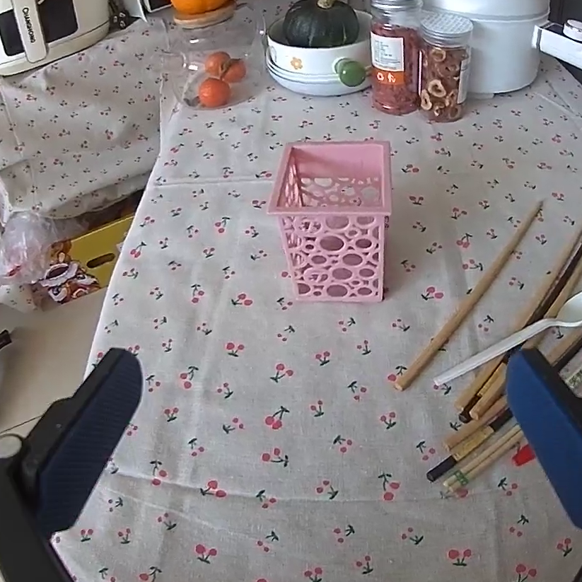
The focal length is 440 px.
[request] Width of the pink perforated utensil holder at <327, 246> please.
[reply] 6.8 cm.
[request] Along its longest axis, how long is the pink perforated utensil holder at <327, 246>?
[reply] 11.8 cm.
[request] At what distance from the camera does the pink perforated utensil holder at <327, 246> appear?
[reply] 29.1 cm.
[request] From where this photo was taken, how far away is the light wooden chopstick at <488, 278>?
[reply] 33.0 cm.
[request] What is the true 3D distance from the pink perforated utensil holder at <327, 246> to the squash at <315, 22>?
[reply] 33.9 cm.
